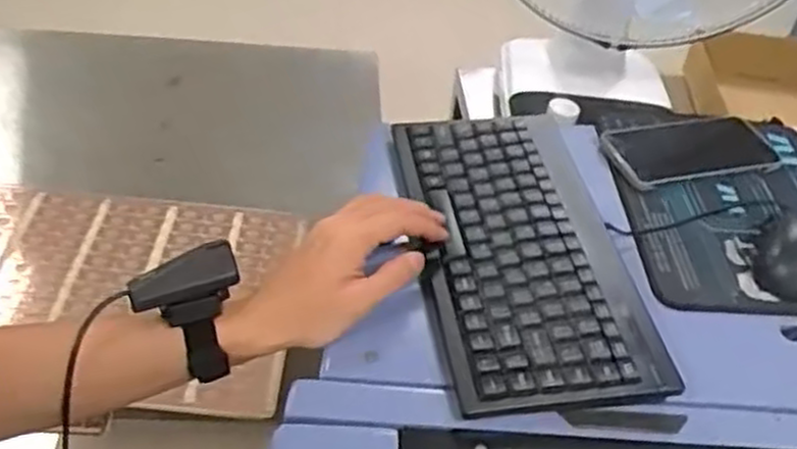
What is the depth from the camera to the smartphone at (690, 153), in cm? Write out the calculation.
Edge pixels: (611, 163), (767, 140)
True span parallel to the image plane ≈ 14.6 cm
Span in pixels = √((767 - 611)² + (163 - 140)²) = 158 px
Focal length ≈ 780 px
Depth = focal length × true span / span in pixels = 780 × 14.6 / 158 = 72.1 cm
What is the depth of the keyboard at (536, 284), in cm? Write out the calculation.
Edge pixels: (502, 119), (573, 406)
True span parallel to the image plane ≈ 22.4 cm
Span in pixels = √((573 - 502)² + (406 - 119)²) = 296 px
Depth = focal length × true span / span in pixels = 780 × 22.4 / 296 = 59.0 cm
